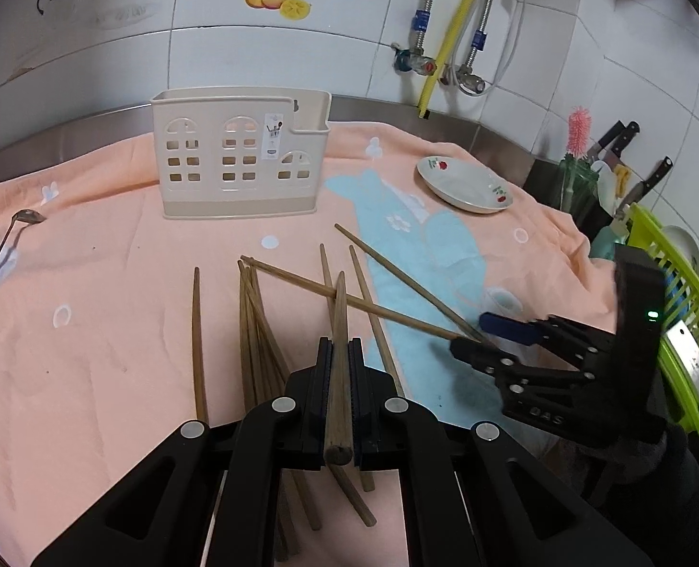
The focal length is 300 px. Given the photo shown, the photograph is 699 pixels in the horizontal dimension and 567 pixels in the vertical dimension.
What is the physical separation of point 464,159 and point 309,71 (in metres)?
0.36

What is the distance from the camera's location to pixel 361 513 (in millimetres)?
144

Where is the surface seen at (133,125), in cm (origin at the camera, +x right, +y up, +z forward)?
(-29.6, 21.5, 28.0)

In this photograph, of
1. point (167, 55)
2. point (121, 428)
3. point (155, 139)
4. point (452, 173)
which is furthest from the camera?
point (452, 173)

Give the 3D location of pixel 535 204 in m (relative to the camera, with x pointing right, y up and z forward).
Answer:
(0.346, 0.143, 0.454)

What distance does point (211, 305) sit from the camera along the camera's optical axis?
0.23m

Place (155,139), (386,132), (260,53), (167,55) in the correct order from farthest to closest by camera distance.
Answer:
(386,132), (260,53), (167,55), (155,139)

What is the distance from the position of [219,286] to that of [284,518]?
0.20 m

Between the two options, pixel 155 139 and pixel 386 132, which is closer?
pixel 155 139

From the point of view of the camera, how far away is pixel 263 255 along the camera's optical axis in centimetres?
28.8

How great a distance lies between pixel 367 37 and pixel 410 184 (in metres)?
0.27

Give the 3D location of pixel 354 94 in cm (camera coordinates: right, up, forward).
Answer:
(1.1, 32.6, 43.3)

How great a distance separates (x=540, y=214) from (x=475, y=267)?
23.6 centimetres

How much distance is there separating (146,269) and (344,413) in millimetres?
254

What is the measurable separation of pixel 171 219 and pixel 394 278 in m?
0.26

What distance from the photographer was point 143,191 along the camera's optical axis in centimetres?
31.8

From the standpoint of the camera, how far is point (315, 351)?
225 mm

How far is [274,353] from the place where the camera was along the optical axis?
0.692 feet

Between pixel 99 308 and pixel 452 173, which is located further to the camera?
pixel 452 173

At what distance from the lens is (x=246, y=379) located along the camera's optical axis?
0.628 feet

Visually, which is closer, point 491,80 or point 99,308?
point 99,308

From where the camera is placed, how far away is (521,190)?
1.561ft

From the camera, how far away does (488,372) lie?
6.98 inches
